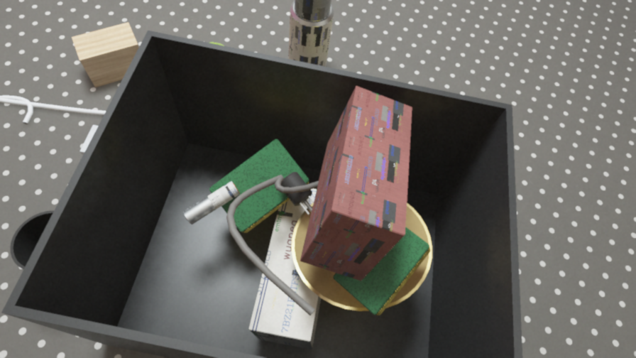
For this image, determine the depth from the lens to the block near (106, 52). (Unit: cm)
Approximately 63.6 cm
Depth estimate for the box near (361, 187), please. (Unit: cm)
Approximately 36.2 cm
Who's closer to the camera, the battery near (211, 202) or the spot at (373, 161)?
The spot at (373, 161)
